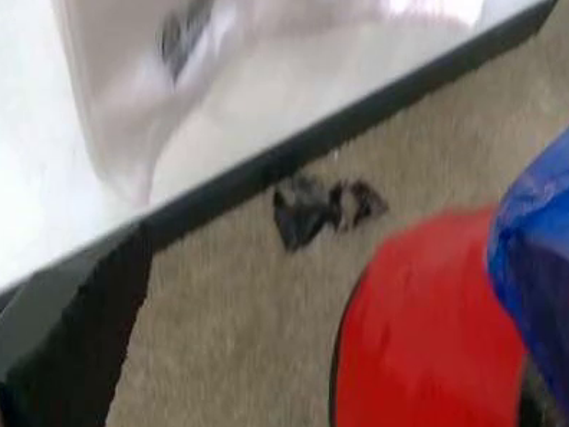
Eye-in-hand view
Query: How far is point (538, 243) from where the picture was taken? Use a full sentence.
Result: The estimated depth of point (538, 243) from the camera is 0.119 m.
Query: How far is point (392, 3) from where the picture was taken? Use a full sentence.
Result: The estimated depth of point (392, 3) from the camera is 0.350 m.
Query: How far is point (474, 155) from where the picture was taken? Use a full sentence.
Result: The estimated depth of point (474, 155) from the camera is 0.595 m.
